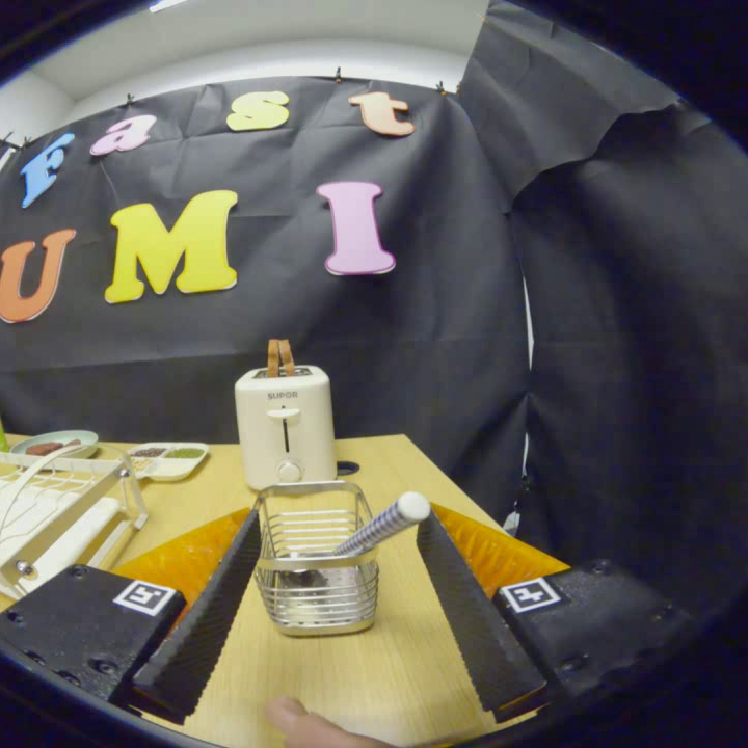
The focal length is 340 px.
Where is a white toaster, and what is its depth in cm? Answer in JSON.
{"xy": [283, 403], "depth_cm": 37.5}
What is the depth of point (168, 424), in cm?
68.3
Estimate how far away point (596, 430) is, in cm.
53.0
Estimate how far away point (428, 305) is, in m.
0.758
